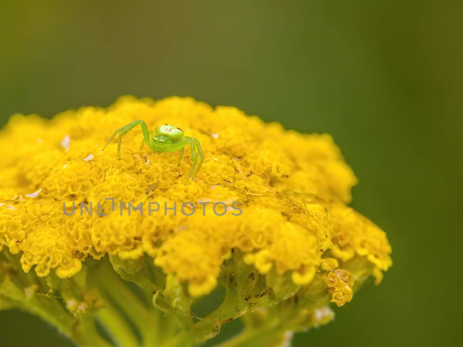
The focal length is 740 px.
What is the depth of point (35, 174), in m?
0.106
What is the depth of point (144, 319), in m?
0.119
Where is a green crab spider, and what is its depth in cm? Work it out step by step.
Location: (163, 143)
Endpoints: (116, 130), (202, 153)
Span in pixels = √((202 - 116)² + (153 - 130)²) = 89 px
True span ≈ 1.2 cm
Depth = focal length · true span / span in pixels = 740 · 1.2 / 89 = 10.0 cm
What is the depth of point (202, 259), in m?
0.087
